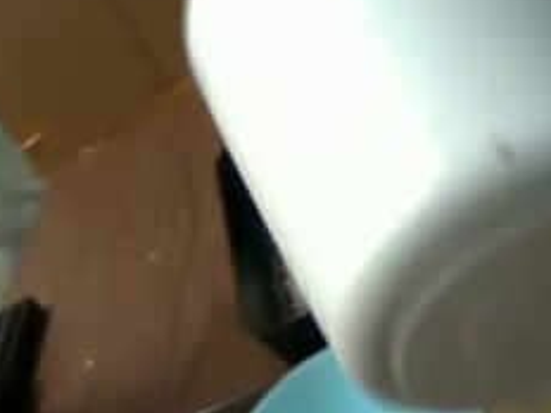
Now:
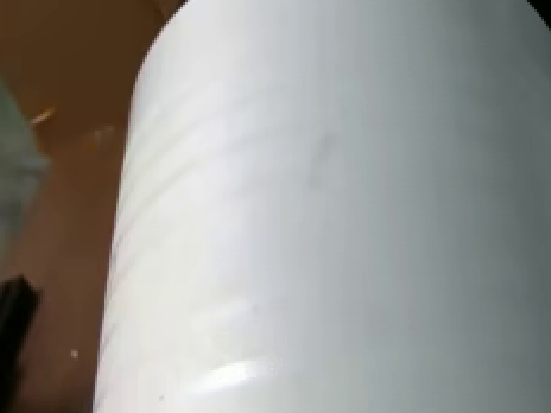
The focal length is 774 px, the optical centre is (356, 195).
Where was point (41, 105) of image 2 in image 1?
[30, 129]
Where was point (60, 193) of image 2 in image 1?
[58, 211]
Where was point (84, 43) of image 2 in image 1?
[61, 60]
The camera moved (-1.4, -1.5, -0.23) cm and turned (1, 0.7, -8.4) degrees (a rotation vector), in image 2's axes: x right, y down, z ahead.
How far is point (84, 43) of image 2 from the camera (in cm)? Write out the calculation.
Same point in image 1: (61, 60)
Lens distortion: small
Without the rotation = (61, 60) rotated by (-1, -0.7, 8.4) degrees = (73, 31)
Disparity in y = 31 - 43 = -12 px
Pixels from centre = 31 - 195 = -164 px
Depth = (focal length * move down - pixels from centre * move ahead) / disparity = (774 * (-1.5) - (-164) * (-0.23)) / (-12) = (-1161 - 37.72) / (-12) = -1198.72 / (-12) = 99.9 cm
